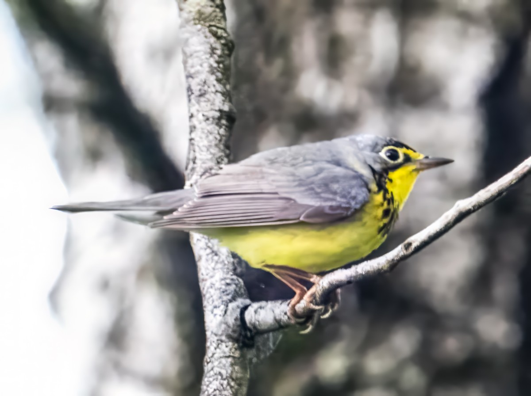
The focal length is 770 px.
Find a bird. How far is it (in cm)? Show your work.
Position in the image: (291, 204)
Edge pixels: (52, 207), (450, 160)
Span in the image = sqrt((450 - 52)^2 + (207 - 160)^2) = 401 px
Actual span ≈ 12.5 cm
Depth = focal length * actual span / span in the image = 770 * 12.5 / 401 = 24.0 cm
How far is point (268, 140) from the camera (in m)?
0.268
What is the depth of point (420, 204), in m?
0.257
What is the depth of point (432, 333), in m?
0.255
